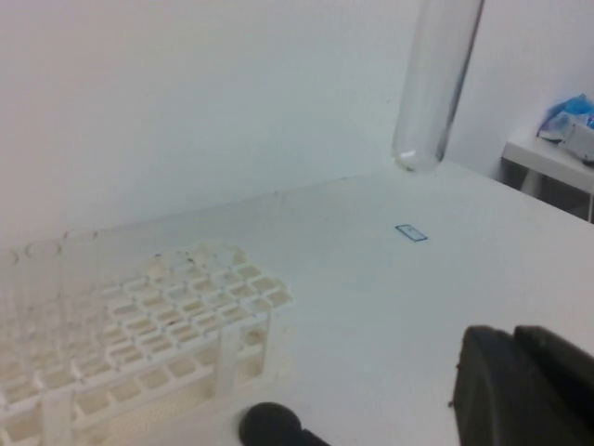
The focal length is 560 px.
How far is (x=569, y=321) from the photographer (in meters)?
0.577

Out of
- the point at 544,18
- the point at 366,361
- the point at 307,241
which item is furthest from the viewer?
the point at 544,18

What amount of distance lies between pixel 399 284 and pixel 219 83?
29.7 cm

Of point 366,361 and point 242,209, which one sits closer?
point 366,361

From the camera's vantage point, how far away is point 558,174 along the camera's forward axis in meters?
1.009

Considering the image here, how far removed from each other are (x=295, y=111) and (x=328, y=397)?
39.7cm

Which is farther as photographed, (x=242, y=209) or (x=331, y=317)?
(x=242, y=209)

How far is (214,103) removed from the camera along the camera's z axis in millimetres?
637

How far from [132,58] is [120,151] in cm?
9.7

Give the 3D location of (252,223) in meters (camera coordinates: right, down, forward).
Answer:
(-0.057, -0.006, 0.691)

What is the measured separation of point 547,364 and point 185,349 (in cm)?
31.0

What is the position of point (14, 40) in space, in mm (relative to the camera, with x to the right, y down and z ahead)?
(-241, -159, 482)

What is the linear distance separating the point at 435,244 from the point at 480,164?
1.249ft

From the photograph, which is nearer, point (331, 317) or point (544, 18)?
point (331, 317)

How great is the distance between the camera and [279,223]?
27.56 inches

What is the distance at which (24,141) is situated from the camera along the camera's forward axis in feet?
1.729

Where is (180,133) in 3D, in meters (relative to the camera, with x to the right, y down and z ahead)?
(-0.131, -0.105, 0.628)

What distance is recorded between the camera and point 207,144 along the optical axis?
0.656 m

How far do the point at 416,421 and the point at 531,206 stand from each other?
0.549m

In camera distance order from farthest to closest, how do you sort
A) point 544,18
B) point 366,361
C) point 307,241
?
point 544,18 → point 307,241 → point 366,361

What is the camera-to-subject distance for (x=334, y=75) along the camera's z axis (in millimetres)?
730

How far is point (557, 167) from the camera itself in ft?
3.310

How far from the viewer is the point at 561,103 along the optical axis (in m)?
1.104
